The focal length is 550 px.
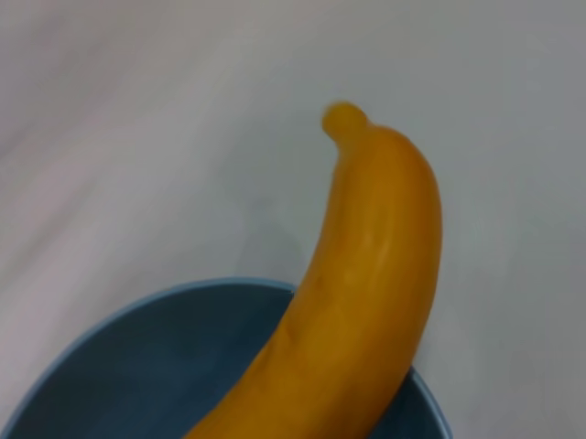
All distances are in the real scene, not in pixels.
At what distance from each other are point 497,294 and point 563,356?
1.50 inches

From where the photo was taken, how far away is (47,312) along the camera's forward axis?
0.286 meters

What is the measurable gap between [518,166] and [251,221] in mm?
150

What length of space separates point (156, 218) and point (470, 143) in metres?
0.185

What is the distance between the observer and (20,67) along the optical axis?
0.408 meters

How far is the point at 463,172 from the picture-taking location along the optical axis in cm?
30.9

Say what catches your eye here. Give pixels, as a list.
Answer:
- banana [366,302]
- bowl [138,366]

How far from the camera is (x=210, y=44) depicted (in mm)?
399

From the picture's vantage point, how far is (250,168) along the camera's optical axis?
12.91 inches

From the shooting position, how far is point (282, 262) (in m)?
0.288

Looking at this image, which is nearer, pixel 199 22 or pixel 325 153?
pixel 325 153

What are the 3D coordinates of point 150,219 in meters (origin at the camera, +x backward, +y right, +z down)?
(-0.314, -0.084, 0.000)

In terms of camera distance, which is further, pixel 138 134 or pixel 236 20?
pixel 236 20

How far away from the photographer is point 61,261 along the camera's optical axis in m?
0.304

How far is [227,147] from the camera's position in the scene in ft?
1.115

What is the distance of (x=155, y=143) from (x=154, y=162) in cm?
1.6

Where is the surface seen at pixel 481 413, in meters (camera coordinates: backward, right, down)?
(-0.236, 0.077, 0.082)

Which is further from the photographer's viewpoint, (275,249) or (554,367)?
(275,249)
